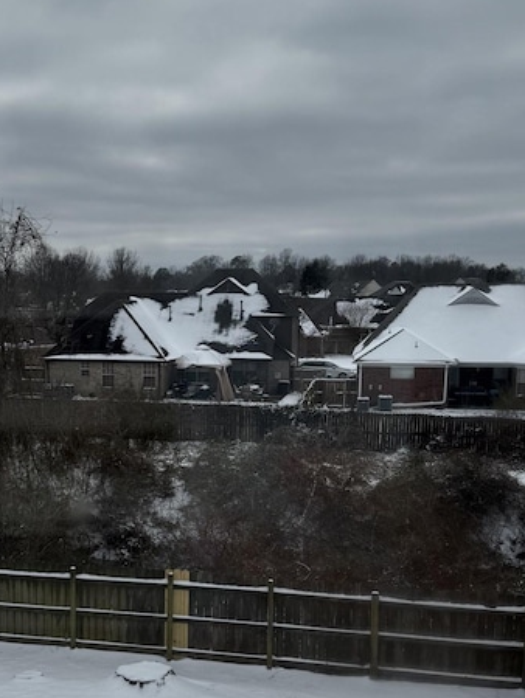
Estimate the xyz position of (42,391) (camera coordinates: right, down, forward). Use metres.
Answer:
(-6.31, 1.21, 24.09)

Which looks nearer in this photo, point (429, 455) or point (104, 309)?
point (429, 455)

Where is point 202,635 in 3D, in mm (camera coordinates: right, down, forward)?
(-818, 3965, 11480)

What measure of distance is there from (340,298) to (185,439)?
182ft

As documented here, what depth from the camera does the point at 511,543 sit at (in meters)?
22.2

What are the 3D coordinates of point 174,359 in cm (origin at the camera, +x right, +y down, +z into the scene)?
(-358, 42, 3464)

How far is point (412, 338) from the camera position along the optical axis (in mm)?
33913

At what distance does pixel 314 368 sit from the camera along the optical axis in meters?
46.7

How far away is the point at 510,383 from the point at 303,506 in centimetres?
1350

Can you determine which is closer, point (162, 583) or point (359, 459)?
point (162, 583)

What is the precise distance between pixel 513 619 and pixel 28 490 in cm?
1347

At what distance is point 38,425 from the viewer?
21985mm

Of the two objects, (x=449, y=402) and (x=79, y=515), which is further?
(x=449, y=402)

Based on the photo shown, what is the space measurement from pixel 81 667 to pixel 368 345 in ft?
86.3

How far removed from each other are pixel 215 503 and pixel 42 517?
4629 millimetres

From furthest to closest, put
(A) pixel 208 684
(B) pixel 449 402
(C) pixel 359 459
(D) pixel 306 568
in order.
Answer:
(B) pixel 449 402
(C) pixel 359 459
(D) pixel 306 568
(A) pixel 208 684

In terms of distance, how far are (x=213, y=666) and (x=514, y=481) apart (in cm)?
1409

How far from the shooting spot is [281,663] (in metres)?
11.4

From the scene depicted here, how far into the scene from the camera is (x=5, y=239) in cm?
2215

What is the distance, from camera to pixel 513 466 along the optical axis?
79.2ft

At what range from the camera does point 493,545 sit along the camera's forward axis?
72.4 feet

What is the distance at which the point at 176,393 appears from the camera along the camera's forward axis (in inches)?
1340

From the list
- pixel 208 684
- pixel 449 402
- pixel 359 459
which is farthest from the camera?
pixel 449 402
